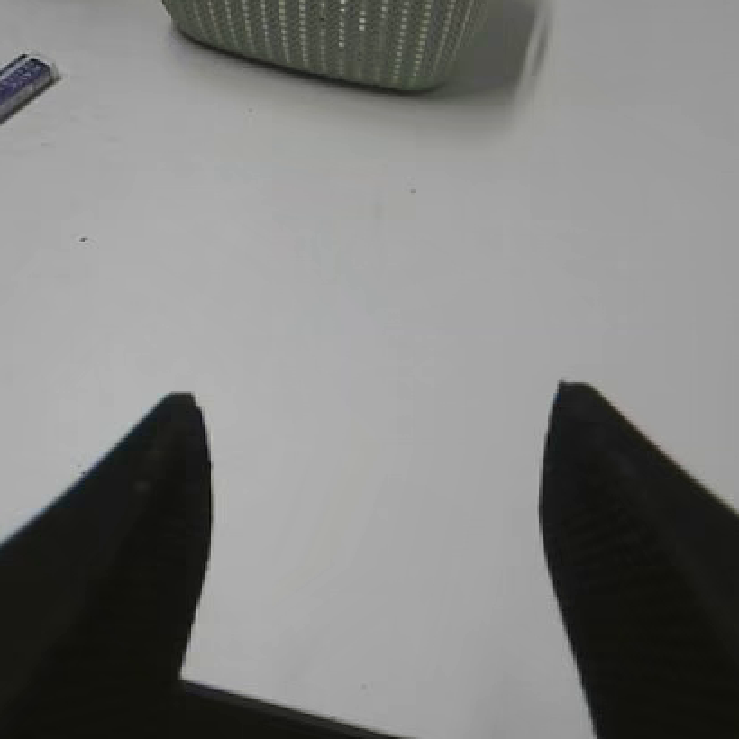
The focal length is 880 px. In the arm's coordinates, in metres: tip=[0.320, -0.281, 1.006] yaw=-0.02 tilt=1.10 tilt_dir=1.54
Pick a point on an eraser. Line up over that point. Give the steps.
Eraser: pixel (11, 89)
Where the gripper would land: below the image
Error right in the image: about -0.183 m
Error up in the image: about 0.316 m
Image right, in the arm's axes = (cos(yaw), sin(yaw)) = (cos(-0.02), sin(-0.02)) = (1.000, -0.020)
Image up, in the arm's axes = (-sin(yaw), cos(yaw)) = (0.020, 1.000)
Move = error right * image right + error up * image up = -0.183 * (1.000, -0.020) + 0.316 * (0.020, 1.000) = (-0.177, 0.320) m
Goal = tip + move = (0.320, -0.281) + (-0.177, 0.320) = (0.143, 0.039) m
Length of the move = sqrt((-0.177)^2 + 0.320^2) = 0.366 m
Lined up to begin with (within 0.02 m)? 0.366 >= 0.02, so no
